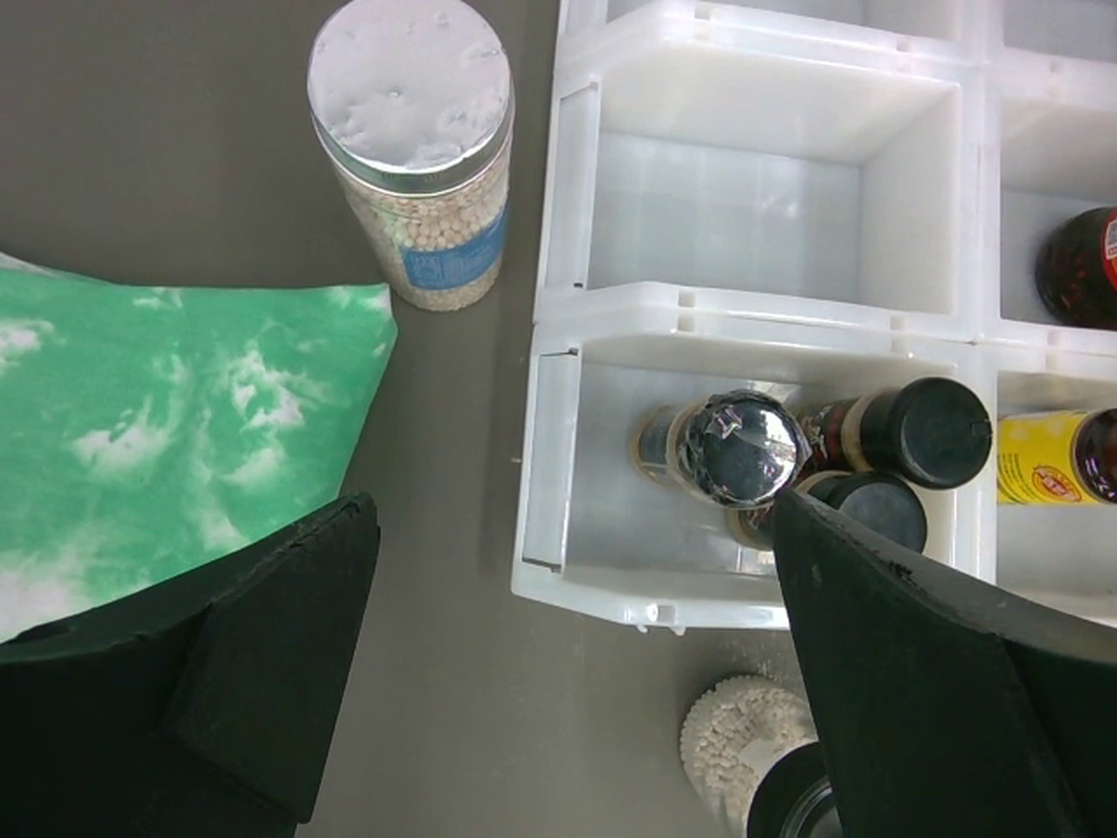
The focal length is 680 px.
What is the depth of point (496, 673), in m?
0.32
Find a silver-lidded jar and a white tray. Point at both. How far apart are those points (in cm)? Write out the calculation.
Silver-lidded jar: pixel (409, 79), depth ~ 18.7 cm
White tray: pixel (800, 199), depth ~ 35.8 cm
Gap in the image plane ~ 16.8 cm
Depth gap = 35.8 - 18.7 = 17.1 cm
Distance = sqrt(gap in the image plane**2 + depth gap**2) = sqrt(16.8**2 + 17.1**2) = 24.0 cm
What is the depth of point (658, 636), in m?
0.33
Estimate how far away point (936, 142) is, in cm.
29.7
